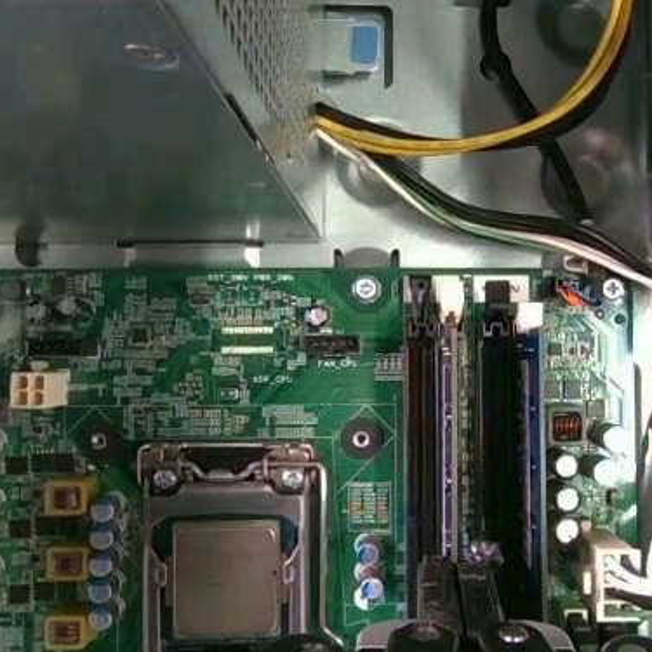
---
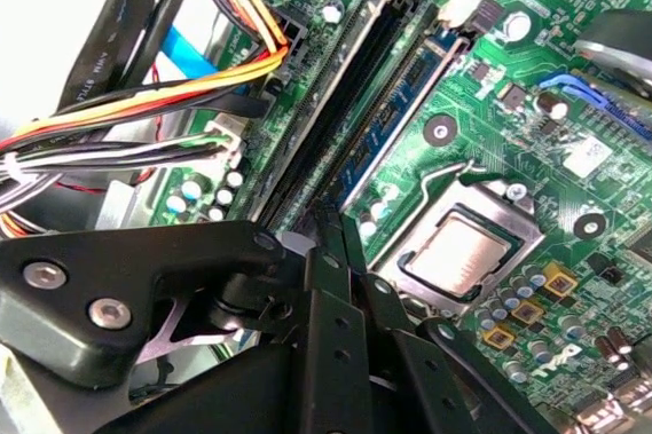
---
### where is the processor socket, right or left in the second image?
right

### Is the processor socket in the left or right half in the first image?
left

